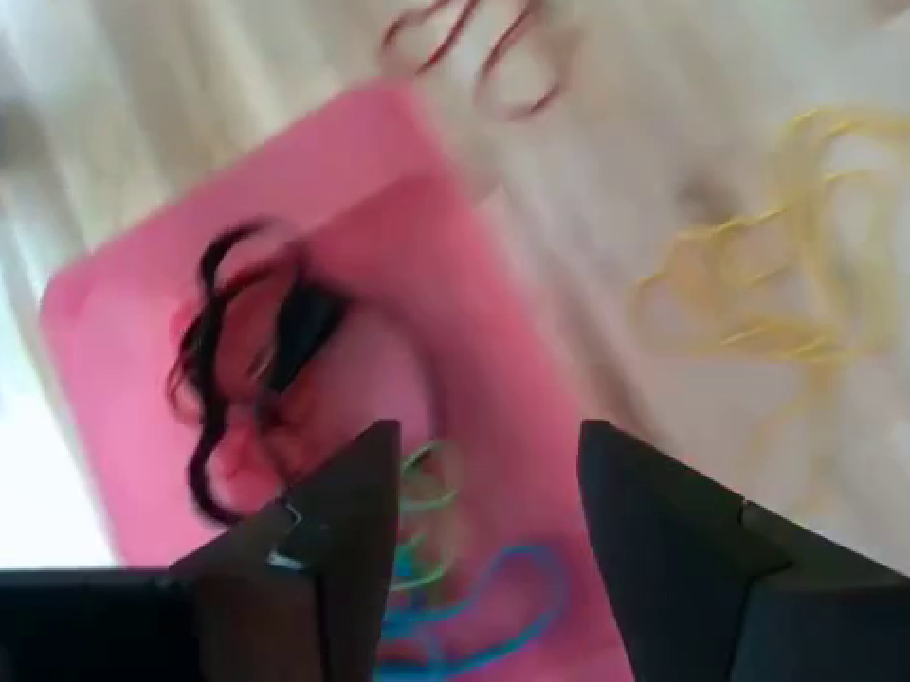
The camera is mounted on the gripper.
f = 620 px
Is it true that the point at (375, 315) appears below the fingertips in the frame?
no
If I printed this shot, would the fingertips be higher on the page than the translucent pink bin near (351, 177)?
no
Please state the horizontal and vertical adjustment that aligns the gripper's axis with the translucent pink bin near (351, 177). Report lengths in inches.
left: 2.2, up: 1.3
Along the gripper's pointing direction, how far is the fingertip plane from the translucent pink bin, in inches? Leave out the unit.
8.0
